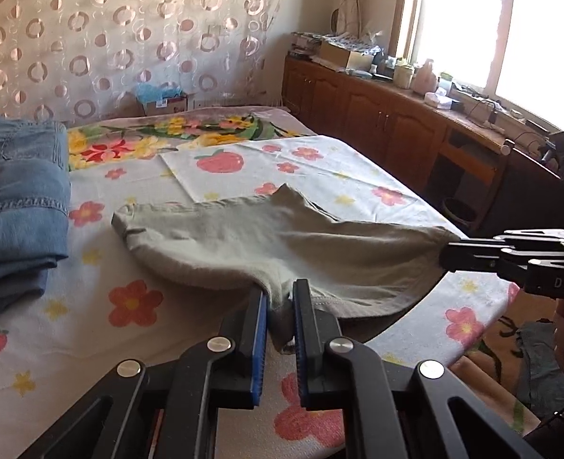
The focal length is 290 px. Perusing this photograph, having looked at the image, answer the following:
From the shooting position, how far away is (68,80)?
4.542ft

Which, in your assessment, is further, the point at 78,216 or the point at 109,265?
the point at 78,216

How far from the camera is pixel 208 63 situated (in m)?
1.86

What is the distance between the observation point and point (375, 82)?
1537 millimetres

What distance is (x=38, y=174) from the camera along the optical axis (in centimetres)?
21.8

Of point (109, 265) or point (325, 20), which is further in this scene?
point (325, 20)

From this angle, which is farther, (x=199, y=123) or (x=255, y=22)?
(x=255, y=22)

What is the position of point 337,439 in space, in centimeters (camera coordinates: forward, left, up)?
(16.6, -3.9, -14.9)

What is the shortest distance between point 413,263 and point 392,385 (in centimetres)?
11.5

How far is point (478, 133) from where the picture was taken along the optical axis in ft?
3.46

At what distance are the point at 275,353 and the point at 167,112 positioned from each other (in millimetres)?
1851

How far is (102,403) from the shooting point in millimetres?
50

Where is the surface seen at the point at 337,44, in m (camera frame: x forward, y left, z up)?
(1.688, -0.380, 1.252)

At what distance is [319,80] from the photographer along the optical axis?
1862 mm

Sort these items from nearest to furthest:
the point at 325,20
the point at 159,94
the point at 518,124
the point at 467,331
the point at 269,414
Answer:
the point at 269,414, the point at 467,331, the point at 518,124, the point at 159,94, the point at 325,20

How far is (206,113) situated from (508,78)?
1.72 meters

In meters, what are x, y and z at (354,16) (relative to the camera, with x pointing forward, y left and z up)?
(1.738, -0.555, 1.591)

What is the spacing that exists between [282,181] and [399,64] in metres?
1.74

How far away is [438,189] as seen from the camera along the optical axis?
4.777 ft

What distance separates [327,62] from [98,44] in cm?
158.5

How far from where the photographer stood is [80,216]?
0.31m

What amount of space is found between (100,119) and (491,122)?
248.4cm

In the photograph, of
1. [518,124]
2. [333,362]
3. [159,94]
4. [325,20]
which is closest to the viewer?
[333,362]
